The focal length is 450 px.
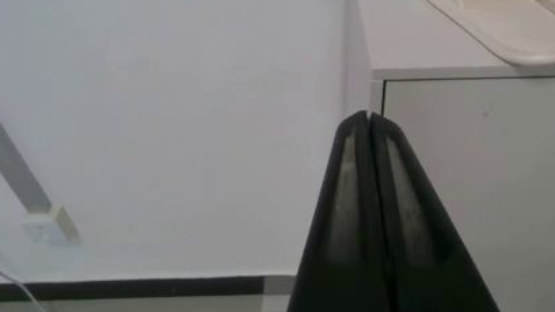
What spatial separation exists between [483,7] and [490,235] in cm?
25.0

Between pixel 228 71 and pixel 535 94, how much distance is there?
465 mm

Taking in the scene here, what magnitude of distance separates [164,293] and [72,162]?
41.8 centimetres

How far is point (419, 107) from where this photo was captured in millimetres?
362

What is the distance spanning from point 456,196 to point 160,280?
0.811m

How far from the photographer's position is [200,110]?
754 millimetres

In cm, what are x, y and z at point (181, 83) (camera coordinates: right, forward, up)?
(-15.0, 72.1, 11.5)

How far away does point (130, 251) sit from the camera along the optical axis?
3.313ft

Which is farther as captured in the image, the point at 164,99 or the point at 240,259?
the point at 240,259

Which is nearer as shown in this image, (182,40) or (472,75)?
(472,75)

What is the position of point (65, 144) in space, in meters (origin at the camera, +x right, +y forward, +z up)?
(-0.363, 0.814, 0.020)

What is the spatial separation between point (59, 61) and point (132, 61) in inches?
4.30

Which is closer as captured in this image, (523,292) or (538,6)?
(538,6)

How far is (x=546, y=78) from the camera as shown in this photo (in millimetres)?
339

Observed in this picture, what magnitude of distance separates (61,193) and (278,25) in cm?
54.6

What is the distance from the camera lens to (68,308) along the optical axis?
1.104 metres

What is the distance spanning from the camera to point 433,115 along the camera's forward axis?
367 mm

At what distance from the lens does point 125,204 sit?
90.8 centimetres

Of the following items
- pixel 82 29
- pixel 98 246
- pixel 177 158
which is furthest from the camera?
pixel 98 246

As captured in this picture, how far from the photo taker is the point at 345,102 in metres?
0.711

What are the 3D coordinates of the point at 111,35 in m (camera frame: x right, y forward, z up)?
(-0.240, 0.676, 0.176)

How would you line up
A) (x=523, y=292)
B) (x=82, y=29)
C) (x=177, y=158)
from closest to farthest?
1. (x=523, y=292)
2. (x=82, y=29)
3. (x=177, y=158)

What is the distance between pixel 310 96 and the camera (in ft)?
2.370
